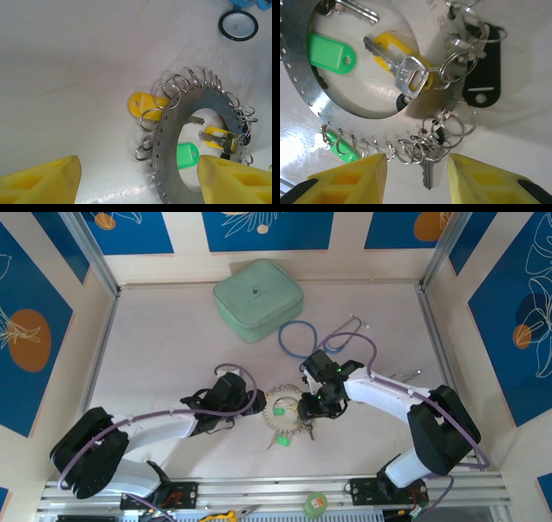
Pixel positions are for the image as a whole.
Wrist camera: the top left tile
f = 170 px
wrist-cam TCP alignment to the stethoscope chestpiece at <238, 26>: right by 12.9 cm, then up by 6.7 cm
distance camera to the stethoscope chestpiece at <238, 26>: 21.4 cm
